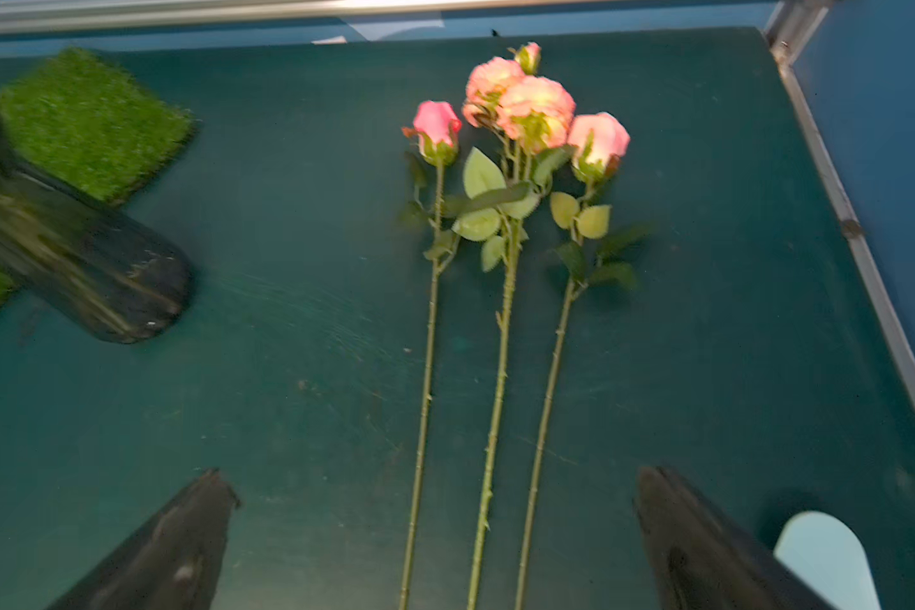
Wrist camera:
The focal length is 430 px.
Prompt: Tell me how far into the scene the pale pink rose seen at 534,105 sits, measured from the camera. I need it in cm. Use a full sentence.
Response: Along the camera's viewing axis, the pale pink rose seen at 534,105 is 41 centimeters out.

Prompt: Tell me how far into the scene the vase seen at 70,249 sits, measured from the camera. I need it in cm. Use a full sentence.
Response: Along the camera's viewing axis, the vase seen at 70,249 is 34 centimeters out.

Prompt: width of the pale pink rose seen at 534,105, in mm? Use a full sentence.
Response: Side to side, the width of the pale pink rose seen at 534,105 is about 72 millimeters.

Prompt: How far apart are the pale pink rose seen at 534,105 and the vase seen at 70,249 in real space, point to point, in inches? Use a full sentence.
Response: Measured in 3D, the distance from the pale pink rose seen at 534,105 to the vase seen at 70,249 is 16 inches.

